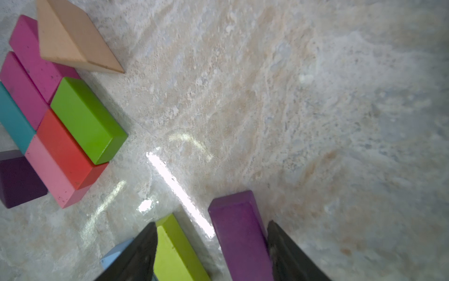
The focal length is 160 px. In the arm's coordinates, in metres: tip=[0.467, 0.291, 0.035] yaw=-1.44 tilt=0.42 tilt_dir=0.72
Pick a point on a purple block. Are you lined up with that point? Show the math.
Purple block: at (240, 238)
Going straight down, the gripper lands at: (216, 227)
Gap right in the image: about 0.014 m
Gap up in the image: about -0.005 m
Image right, in the arm's axes = (cos(yaw), sin(yaw)) = (cos(-1.44), sin(-1.44)) = (0.130, -0.991)
Image up, in the arm's axes = (-sin(yaw), cos(yaw)) = (0.991, 0.130)
Move = gap right * image right + gap up * image up = 0.014 * (0.130, -0.991) + (-0.005) * (0.991, 0.130) = (-0.003, -0.015) m
New position = tip + move = (0.467, 0.291) + (-0.003, -0.015) = (0.464, 0.276) m
Length of the move = sqrt((-0.003)^2 + (-0.015)^2) = 0.015 m
Lined up (within 0.02 m)? 0.015 < 0.02, so yes
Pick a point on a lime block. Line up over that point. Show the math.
Lime block: at (175, 248)
Going straight down, the gripper lands at: (216, 227)
Gap right in the image: about -0.031 m
Gap up in the image: about -0.022 m
Image right, in the arm's axes = (cos(yaw), sin(yaw)) = (cos(-1.44), sin(-1.44)) = (0.130, -0.991)
Image up, in the arm's axes = (-sin(yaw), cos(yaw)) = (0.991, 0.130)
Move = gap right * image right + gap up * image up = -0.031 * (0.130, -0.991) + (-0.022) * (0.991, 0.130) = (-0.026, 0.028) m
New position = tip + move = (0.467, 0.291) + (-0.026, 0.028) = (0.441, 0.319) m
Length of the move = sqrt((-0.026)^2 + 0.028^2) = 0.038 m
Lined up before the move (within 0.02 m)? 0.038 >= 0.02, so no
